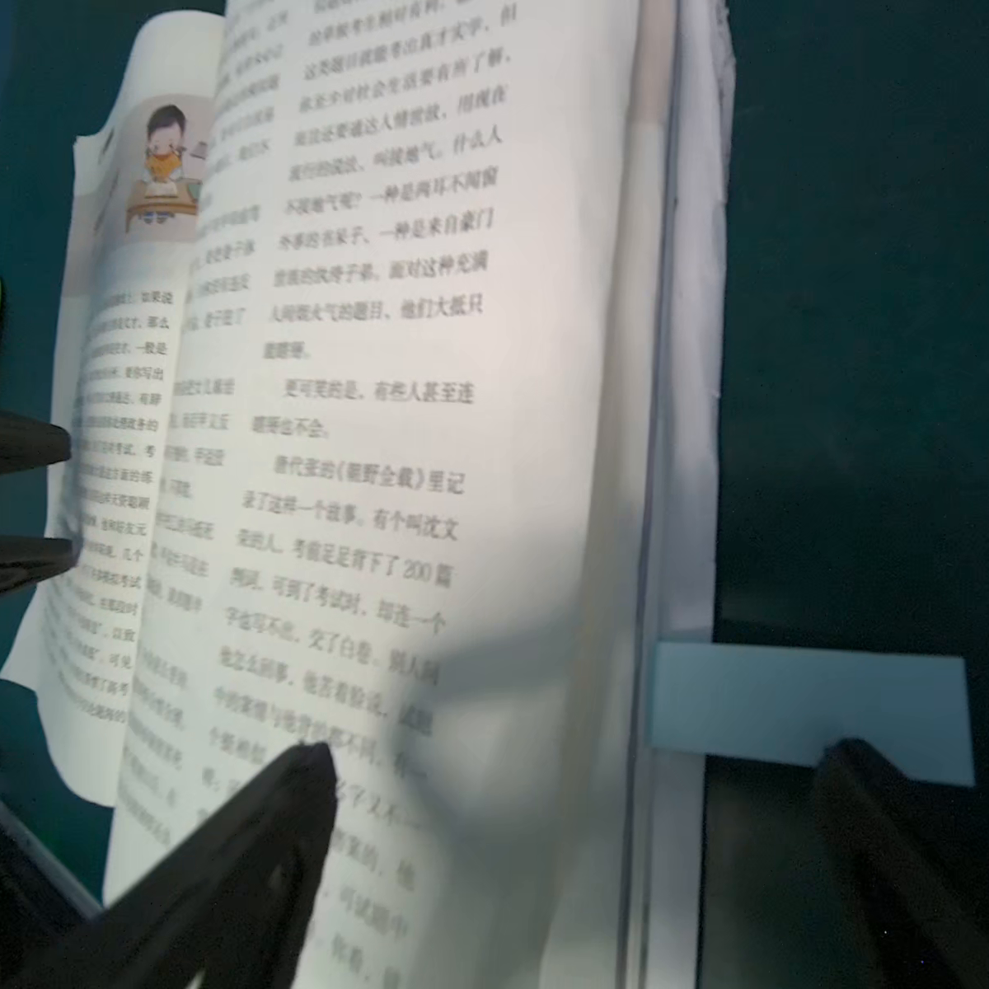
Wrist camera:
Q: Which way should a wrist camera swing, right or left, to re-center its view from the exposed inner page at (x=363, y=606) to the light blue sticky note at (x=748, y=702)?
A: right
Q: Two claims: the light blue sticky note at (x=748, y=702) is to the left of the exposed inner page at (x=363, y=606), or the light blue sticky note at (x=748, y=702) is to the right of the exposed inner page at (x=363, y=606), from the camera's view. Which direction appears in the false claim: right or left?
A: left
